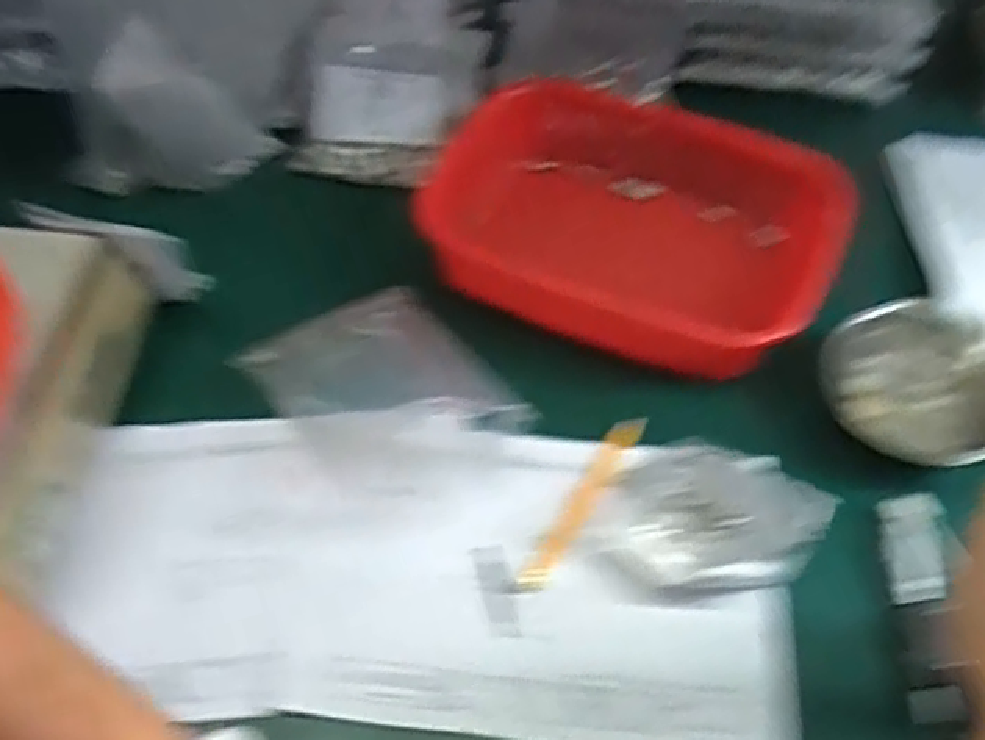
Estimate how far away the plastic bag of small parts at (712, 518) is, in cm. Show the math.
Edges: (595, 518), (833, 518)
Physical size ~ 15.2 cm
Size in the image = 833 - 595 = 238 px
Focal length ~ 960 px
Distance = focal length * physical size / size in the image = 960 * 15.2 / 238 = 61.3 cm
